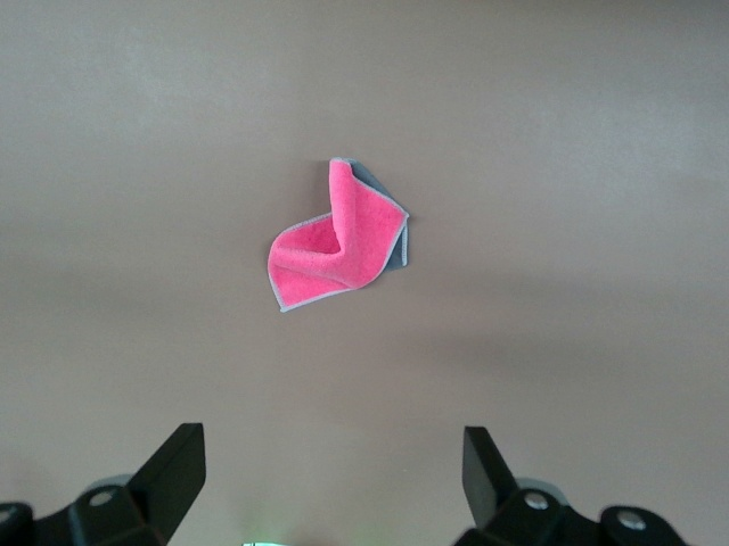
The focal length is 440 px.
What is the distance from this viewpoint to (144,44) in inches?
19.63

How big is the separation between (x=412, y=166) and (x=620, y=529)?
485 millimetres

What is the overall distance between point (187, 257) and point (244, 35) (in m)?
0.273

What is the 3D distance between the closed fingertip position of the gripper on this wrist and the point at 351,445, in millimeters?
500

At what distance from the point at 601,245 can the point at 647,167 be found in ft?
0.354

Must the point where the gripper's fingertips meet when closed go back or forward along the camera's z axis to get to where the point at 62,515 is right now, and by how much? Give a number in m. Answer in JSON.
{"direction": "back", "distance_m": 0.061}

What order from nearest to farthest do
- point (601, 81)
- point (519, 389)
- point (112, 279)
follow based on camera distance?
point (601, 81) → point (112, 279) → point (519, 389)

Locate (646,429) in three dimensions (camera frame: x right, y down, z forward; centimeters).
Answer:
(40.4, 22.4, 63.2)

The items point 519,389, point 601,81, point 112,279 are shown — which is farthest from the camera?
point 519,389

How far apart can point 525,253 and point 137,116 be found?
505mm

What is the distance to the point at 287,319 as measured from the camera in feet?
1.911

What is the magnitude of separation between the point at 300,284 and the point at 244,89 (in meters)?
0.244

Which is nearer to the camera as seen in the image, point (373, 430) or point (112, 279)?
point (112, 279)

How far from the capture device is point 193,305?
0.574m

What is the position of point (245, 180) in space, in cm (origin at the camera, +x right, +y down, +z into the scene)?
(-14.9, -11.6, 53.9)

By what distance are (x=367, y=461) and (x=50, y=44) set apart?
65.7 centimetres

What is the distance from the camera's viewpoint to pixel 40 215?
54.1cm

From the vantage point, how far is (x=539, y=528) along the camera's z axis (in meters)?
0.095

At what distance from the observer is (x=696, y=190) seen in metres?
0.552

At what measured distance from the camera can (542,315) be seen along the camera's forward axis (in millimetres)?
587

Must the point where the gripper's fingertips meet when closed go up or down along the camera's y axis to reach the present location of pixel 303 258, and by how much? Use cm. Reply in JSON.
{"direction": "up", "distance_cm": 8.0}

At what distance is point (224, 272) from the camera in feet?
1.855

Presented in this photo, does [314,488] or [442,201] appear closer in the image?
[442,201]

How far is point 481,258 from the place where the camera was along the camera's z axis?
1.863 feet

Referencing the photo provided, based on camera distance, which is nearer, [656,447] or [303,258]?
[303,258]

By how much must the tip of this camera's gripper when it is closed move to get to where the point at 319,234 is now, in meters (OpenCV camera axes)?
(-0.049, -0.110, 0.388)

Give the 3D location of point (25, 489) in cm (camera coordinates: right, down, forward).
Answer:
(-49.6, 31.2, 63.5)
